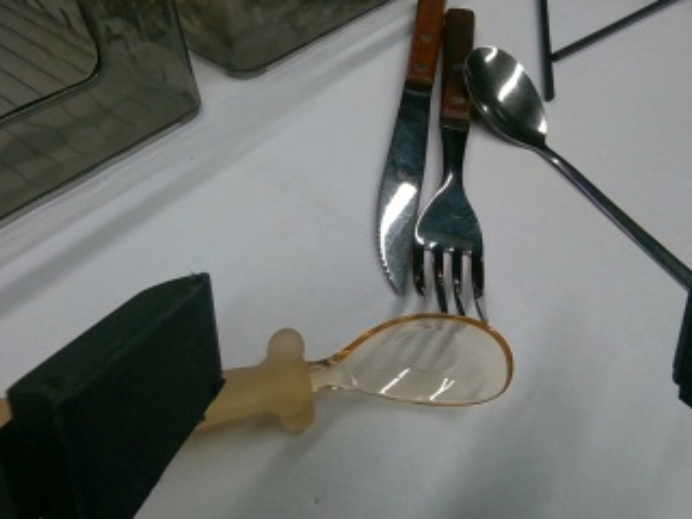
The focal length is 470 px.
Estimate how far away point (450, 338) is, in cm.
14.0
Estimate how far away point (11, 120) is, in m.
0.138
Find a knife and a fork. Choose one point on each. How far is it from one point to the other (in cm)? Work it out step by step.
Knife: pixel (403, 176), depth ≈ 17.8 cm
Fork: pixel (446, 232), depth ≈ 16.4 cm
Gap in the image plane ≈ 2.7 cm
Depth gap = 17.8 - 16.4 = 1.4 cm
Total distance = √(gap in the image plane² + depth gap²) = √(2.7² + 1.4²) = 3.0 cm
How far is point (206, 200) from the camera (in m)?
0.167
